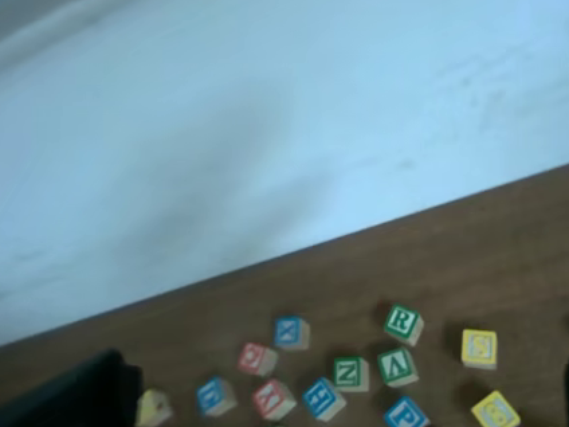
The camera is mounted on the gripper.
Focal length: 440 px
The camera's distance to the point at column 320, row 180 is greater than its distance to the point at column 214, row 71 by 4.6 inches.
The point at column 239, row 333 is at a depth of 22.3 inches.
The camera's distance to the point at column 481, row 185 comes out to 19.7 inches.
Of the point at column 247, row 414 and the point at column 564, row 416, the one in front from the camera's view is the point at column 564, row 416.
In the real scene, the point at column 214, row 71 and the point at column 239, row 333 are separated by 13.4 inches, point to point.
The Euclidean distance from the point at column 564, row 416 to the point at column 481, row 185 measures 10.1 inches.
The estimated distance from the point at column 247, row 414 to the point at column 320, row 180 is 11.1 inches.
